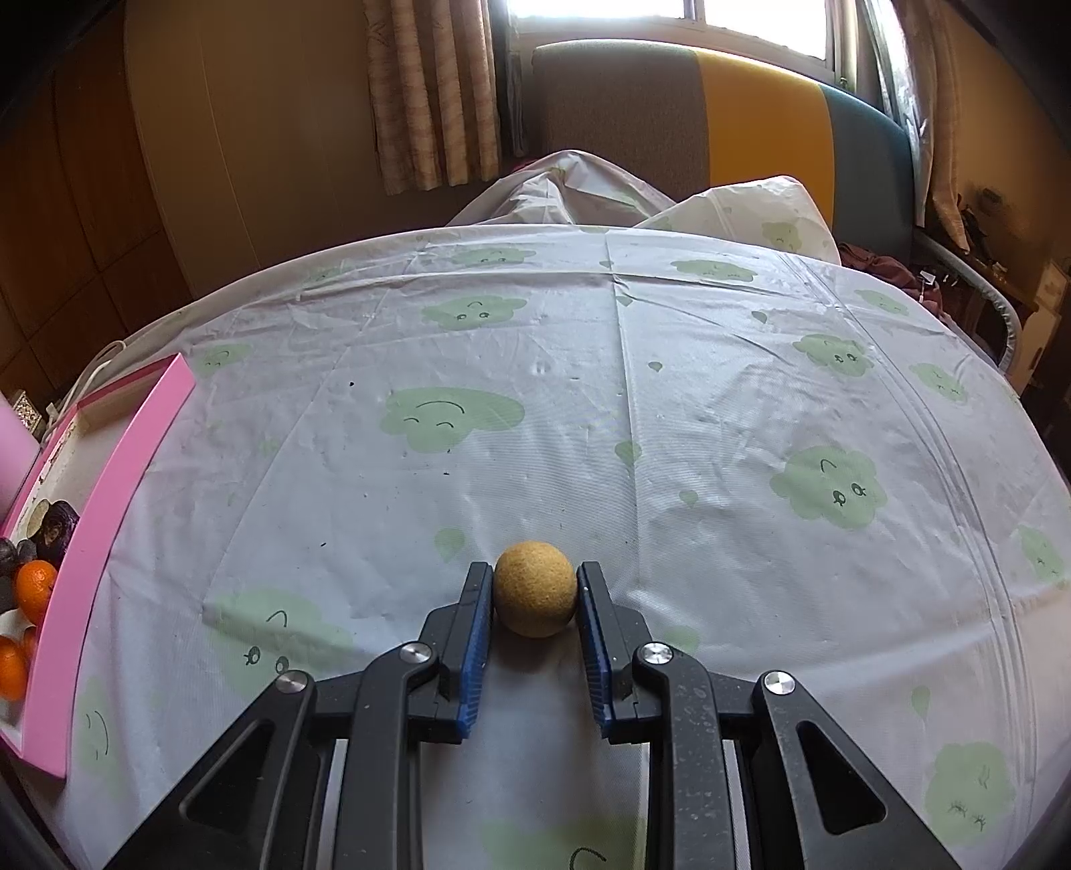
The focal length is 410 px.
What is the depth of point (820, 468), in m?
0.148
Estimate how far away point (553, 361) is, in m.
0.207
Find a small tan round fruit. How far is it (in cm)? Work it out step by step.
Position in the image: (533, 572)
Edges: (535, 541), (535, 638)
Size in the image = 638 - 541 = 97 px
True size ≈ 2.8 cm
Depth = focal length * true size / size in the image = 410 * 2.8 / 97 = 11.8 cm
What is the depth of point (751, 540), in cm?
13.0
